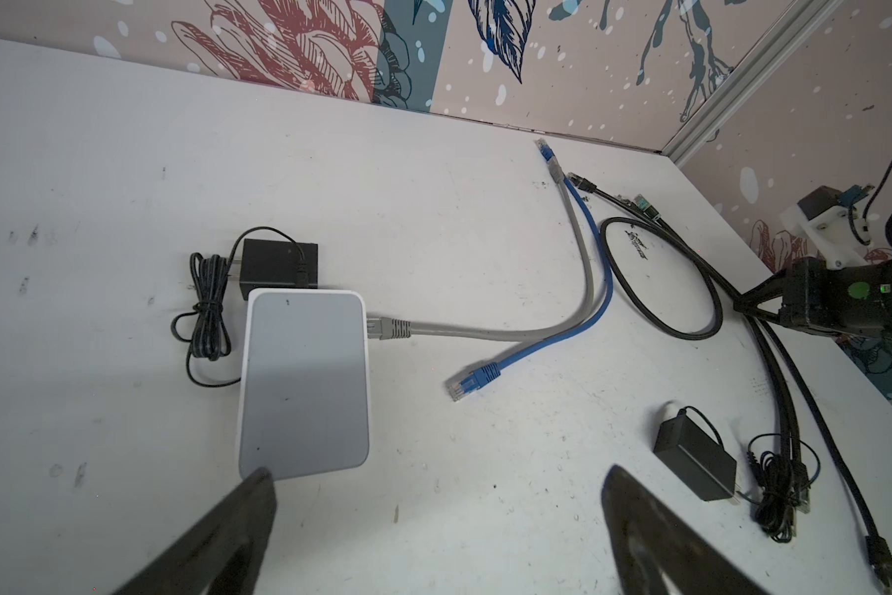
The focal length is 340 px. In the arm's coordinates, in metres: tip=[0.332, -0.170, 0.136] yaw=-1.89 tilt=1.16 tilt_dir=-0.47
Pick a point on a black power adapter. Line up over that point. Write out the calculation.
Black power adapter: pixel (688, 451)
Going straight down, the gripper lands at: (362, 529)
Offset right in the picture ≈ 0.238 m
Offset up in the picture ≈ 0.047 m
Picture right, in the arm's axes = (cos(yaw), sin(yaw)) = (cos(-1.89), sin(-1.89)) = (-0.314, -0.949)
Picture up, in the arm's axes = (-sin(yaw), cos(yaw)) = (0.949, -0.314)
Move = offset right × picture right + offset up × picture up = 0.238 × (-0.314, -0.949) + 0.047 × (0.949, -0.314) = (-0.030, -0.241) m
New position = tip + move = (0.332, -0.170) + (-0.030, -0.241) = (0.302, -0.411) m
Distance to move = √((-0.030)² + (-0.241)²) = 0.243 m
Lined up before moving (within 0.02 m)? 0.243 ≥ 0.02, so no
